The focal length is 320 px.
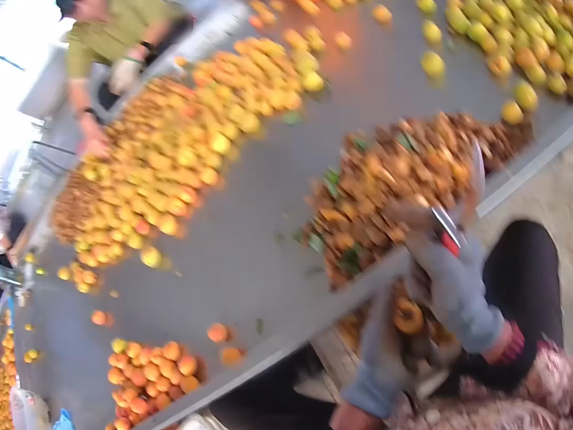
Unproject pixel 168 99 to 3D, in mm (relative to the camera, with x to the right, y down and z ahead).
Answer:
(-348, -353, 871)

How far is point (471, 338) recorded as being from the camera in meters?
0.234

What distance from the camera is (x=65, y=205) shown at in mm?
994

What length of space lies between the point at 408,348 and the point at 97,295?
2.836ft

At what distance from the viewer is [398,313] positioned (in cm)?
31.7

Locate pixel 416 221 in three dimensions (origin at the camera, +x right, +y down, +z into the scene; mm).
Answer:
(107, 3, 250)

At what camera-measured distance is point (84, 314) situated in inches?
32.58

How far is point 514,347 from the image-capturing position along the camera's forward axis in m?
0.216

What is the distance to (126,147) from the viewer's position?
89.3cm

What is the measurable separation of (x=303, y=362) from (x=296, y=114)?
0.533 metres

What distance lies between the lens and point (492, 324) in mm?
228

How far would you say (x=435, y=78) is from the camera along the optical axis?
0.524m

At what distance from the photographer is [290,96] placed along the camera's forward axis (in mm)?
636

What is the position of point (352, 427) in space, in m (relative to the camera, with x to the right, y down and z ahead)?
(0.068, 0.215, 0.271)
